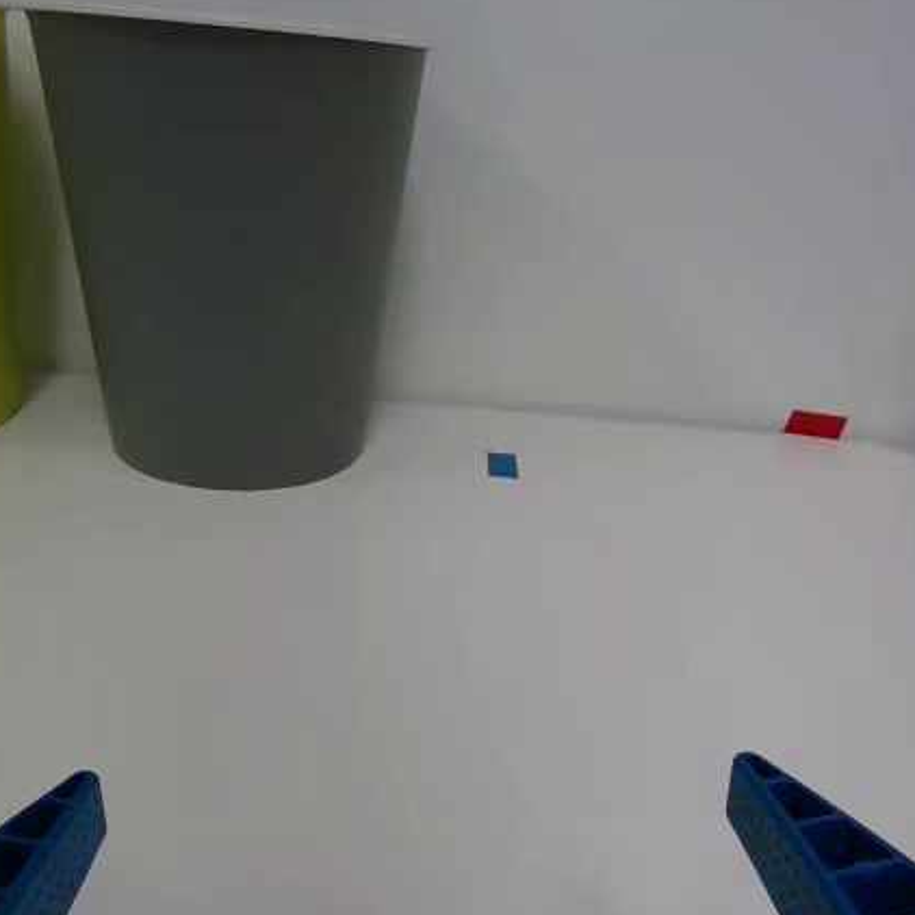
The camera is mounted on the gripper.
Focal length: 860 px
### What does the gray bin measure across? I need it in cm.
17.1 cm.

